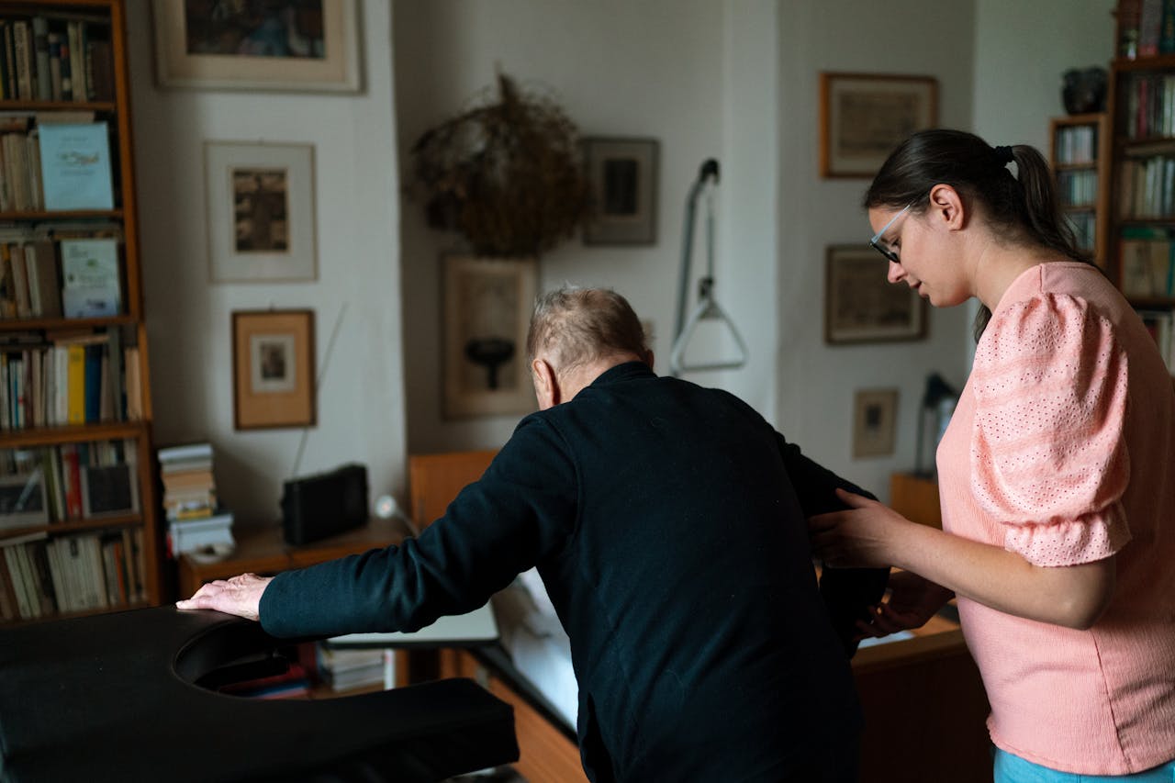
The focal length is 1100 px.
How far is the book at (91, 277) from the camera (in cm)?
353.7
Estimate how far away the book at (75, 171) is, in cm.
346.1
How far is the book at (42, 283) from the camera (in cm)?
348.8
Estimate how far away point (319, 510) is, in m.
3.770
